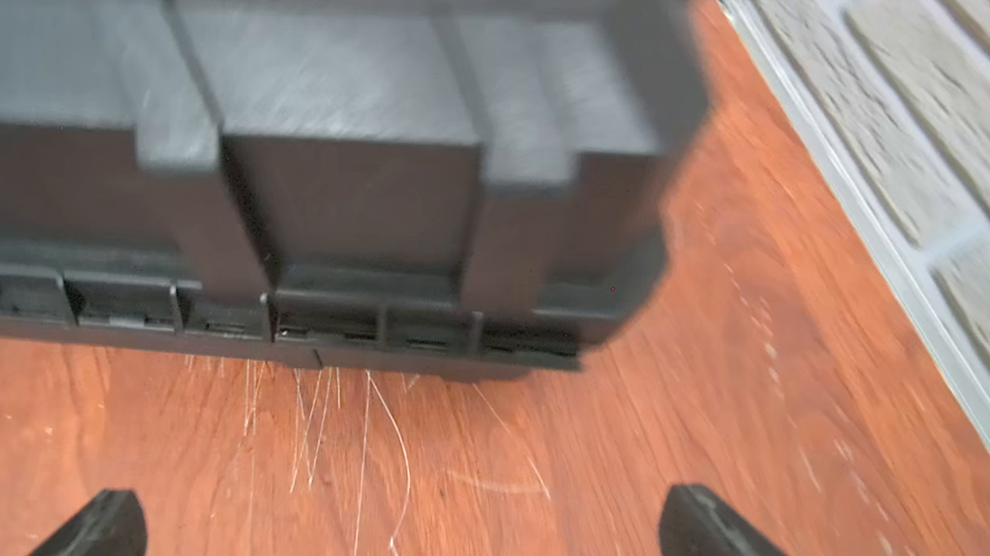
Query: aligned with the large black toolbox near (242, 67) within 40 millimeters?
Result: nope
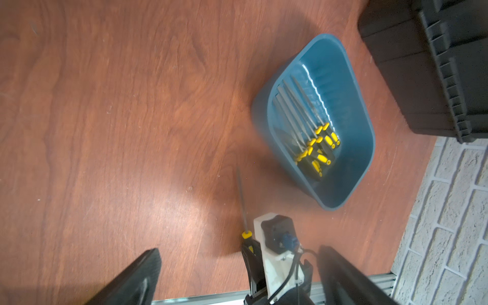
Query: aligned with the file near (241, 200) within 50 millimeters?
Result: nope
